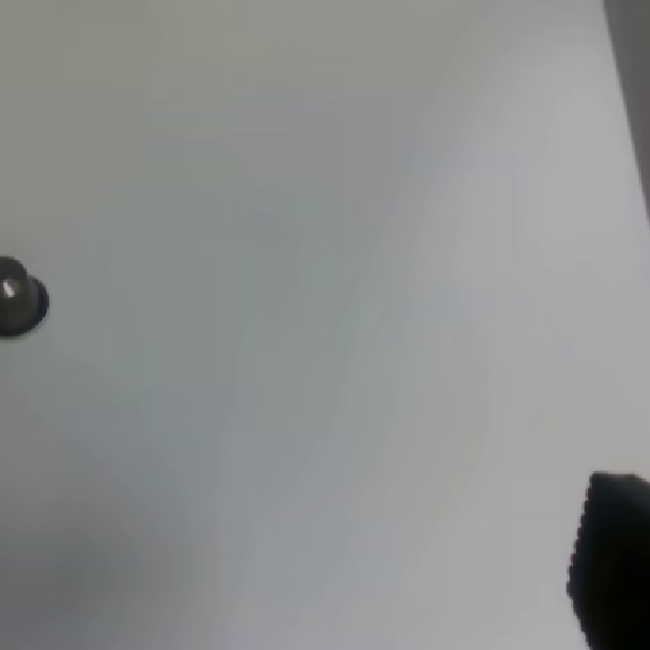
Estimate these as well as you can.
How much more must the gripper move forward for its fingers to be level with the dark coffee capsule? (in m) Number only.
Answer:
0.253
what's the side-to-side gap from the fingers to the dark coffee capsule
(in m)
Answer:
0.096 to the left
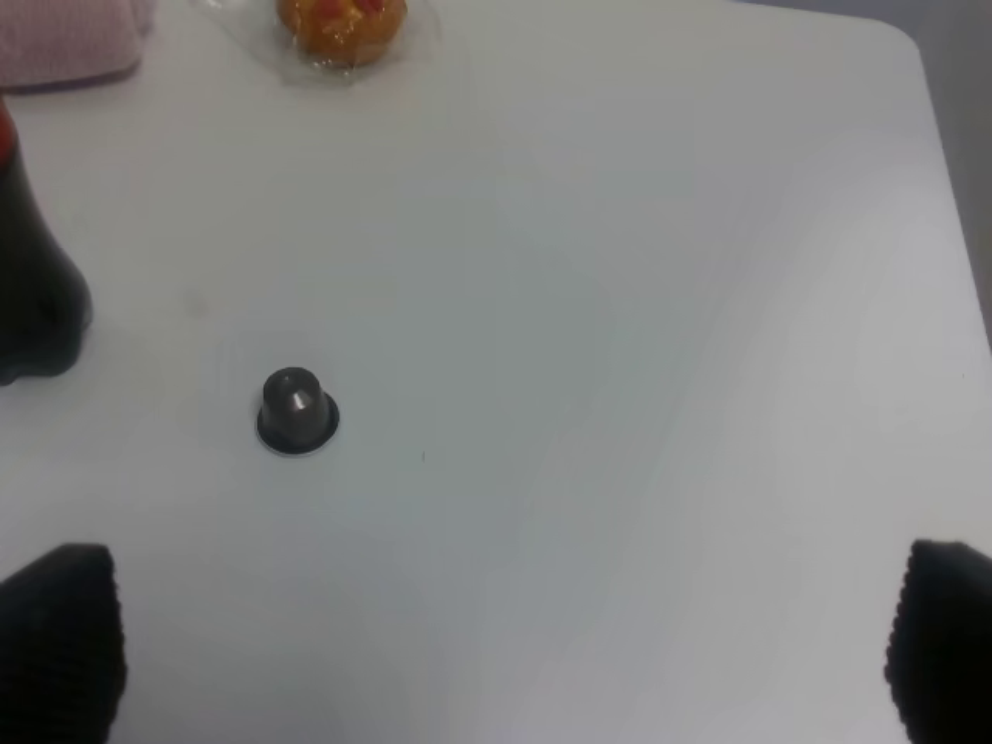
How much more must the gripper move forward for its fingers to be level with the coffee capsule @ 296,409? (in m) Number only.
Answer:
0.261
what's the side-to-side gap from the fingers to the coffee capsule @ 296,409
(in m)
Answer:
0.079 to the left
